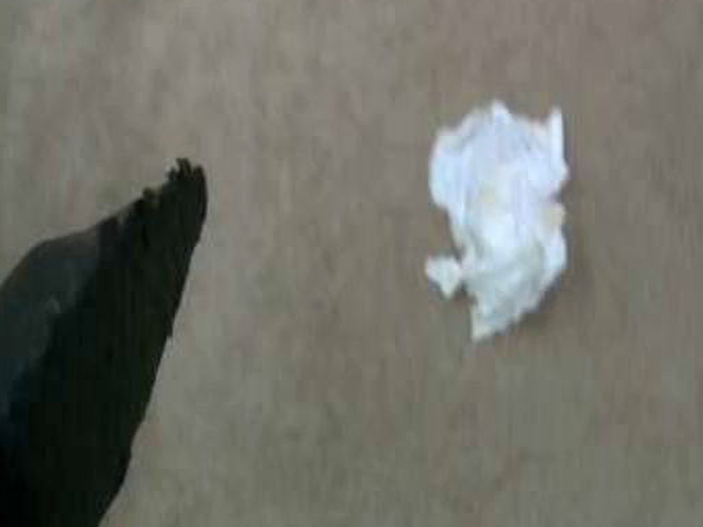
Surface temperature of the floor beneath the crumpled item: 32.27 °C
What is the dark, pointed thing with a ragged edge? It appears to be a finger of your gripper.
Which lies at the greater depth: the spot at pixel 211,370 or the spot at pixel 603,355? The spot at pixel 211,370.
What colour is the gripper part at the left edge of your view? It is black.
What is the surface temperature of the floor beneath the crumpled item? The floor's surface temperature is 32.27 °C.
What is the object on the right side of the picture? It looks like a crumpled piece of tissue or paper.
